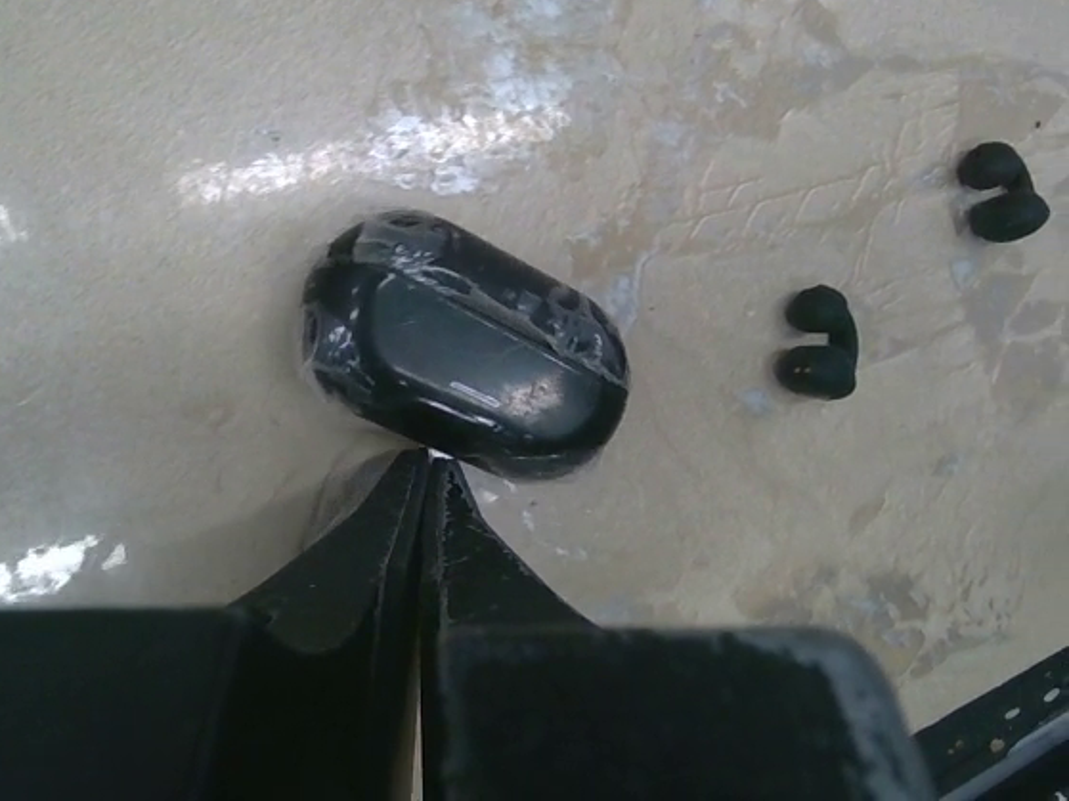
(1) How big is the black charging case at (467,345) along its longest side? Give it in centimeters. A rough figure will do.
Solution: Maybe 6 cm.
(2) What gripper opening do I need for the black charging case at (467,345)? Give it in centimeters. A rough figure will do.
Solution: Approximately 4 cm.
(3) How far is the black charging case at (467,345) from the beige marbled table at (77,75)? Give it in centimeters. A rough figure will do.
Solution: That's roughly 8 cm.
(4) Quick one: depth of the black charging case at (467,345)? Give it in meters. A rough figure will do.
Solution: 0.13 m from the camera.
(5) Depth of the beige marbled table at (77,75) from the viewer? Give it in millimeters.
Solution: That's 131 mm.
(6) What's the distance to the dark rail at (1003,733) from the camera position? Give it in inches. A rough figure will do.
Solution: That's 9 in.
